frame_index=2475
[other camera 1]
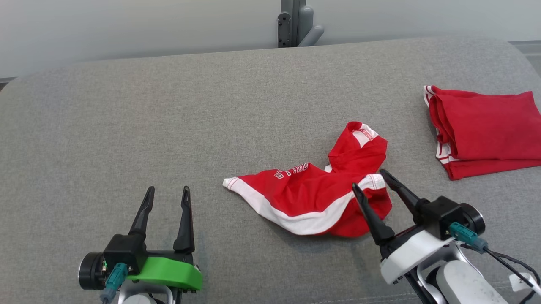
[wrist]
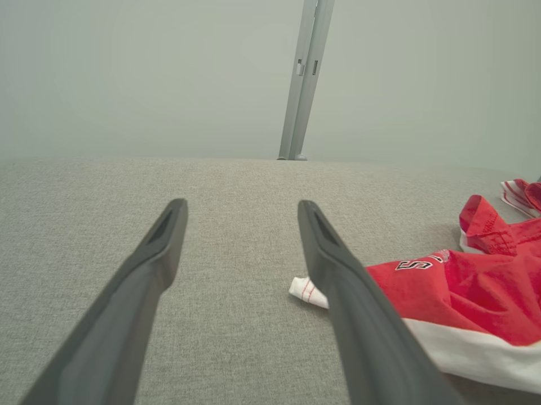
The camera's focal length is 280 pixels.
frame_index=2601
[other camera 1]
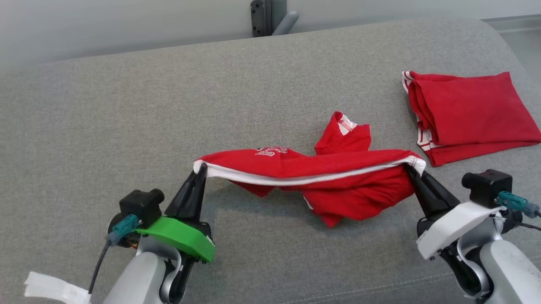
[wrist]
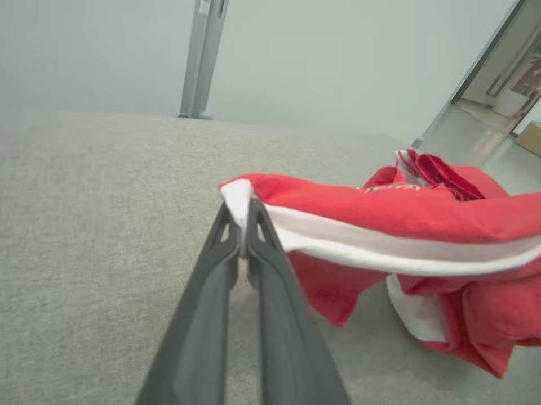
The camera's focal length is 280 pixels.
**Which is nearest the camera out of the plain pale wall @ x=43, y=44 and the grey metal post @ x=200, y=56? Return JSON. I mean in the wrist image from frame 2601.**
{"answer": "plain pale wall"}

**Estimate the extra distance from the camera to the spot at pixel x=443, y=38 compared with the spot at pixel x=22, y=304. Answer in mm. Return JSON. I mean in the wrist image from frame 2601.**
{"answer_mm": 805}

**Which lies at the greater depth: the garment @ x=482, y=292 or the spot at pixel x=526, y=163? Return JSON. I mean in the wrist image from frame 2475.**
{"answer": "spot at pixel x=526, y=163"}

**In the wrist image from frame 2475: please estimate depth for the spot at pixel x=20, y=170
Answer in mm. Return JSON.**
{"answer_mm": 339}

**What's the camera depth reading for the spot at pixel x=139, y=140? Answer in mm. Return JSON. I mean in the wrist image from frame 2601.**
{"answer_mm": 283}

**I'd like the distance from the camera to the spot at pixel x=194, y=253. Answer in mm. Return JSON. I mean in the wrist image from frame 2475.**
{"answer_mm": 250}

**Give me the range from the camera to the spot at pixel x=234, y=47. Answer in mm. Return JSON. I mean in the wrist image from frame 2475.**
{"answer_mm": 624}

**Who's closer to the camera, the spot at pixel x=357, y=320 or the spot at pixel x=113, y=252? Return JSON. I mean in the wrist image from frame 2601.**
{"answer": "spot at pixel x=113, y=252"}

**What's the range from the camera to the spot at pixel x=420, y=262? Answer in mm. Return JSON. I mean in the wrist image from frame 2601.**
{"answer_mm": 120}

